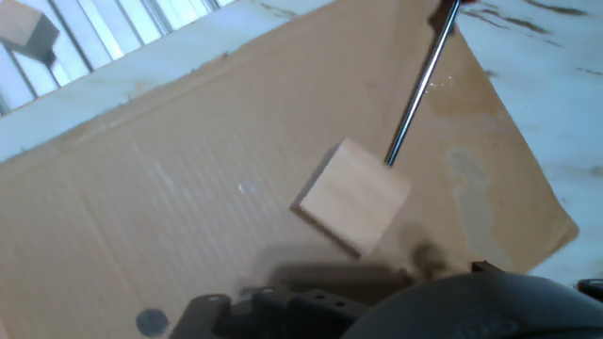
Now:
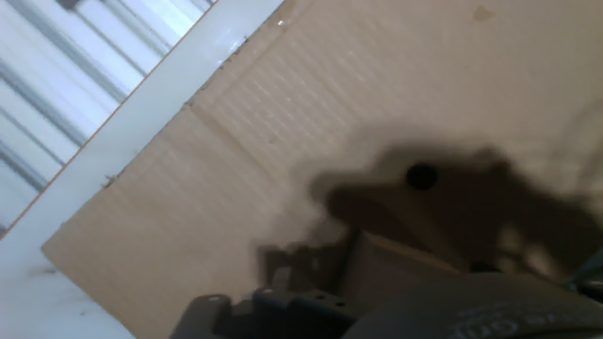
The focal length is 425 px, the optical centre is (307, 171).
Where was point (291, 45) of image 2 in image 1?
[67, 168]
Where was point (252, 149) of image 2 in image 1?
out of view
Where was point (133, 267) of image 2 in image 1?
out of view
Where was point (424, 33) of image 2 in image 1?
[192, 189]
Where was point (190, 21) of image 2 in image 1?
out of view
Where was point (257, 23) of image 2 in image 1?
[43, 140]
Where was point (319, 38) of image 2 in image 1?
[96, 168]
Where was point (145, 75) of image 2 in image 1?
out of view
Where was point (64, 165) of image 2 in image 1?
out of view
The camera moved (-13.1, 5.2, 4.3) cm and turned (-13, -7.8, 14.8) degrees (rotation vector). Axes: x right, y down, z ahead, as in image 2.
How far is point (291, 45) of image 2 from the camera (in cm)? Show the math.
Same point in image 1: (67, 168)
Lens distortion: small
Without the rotation = (67, 168) rotated by (13, 7.8, -14.8) degrees = (130, 126)
Shift in x = 130 − 291 = -161 px
Pixels from centre = 130 − 307 = -177 px
Depth = (focal length × move right − pixels from centre × move ahead) ÷ shift = (425 × (-13.1) − (-177) × 4.3) ÷ (-161) = (-5567.5 − (-761.1)) ÷ (-161) = -4806.4 ÷ (-161) = 29.9 cm
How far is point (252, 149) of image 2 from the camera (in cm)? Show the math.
Same point in image 1: out of view, so can't triangulate
Depth ≈ 30.4 cm
